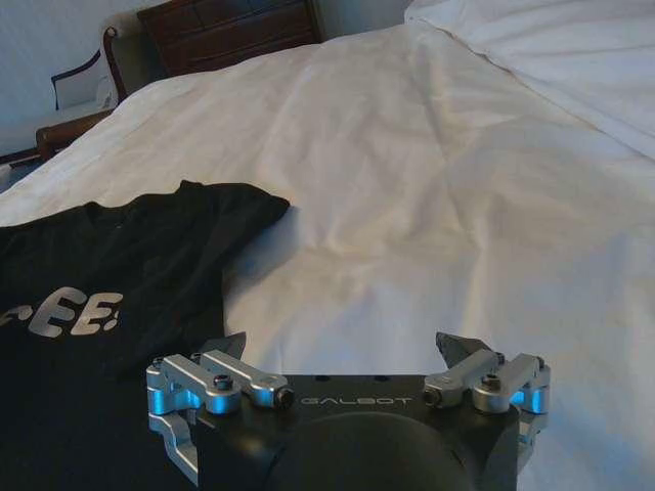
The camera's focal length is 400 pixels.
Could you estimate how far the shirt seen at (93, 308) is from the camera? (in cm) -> That's 41.3 cm.
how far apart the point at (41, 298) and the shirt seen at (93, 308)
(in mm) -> Looks like 81 mm.
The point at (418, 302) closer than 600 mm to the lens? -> Yes
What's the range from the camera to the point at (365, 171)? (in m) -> 0.498 m.
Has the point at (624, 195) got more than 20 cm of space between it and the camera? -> Yes
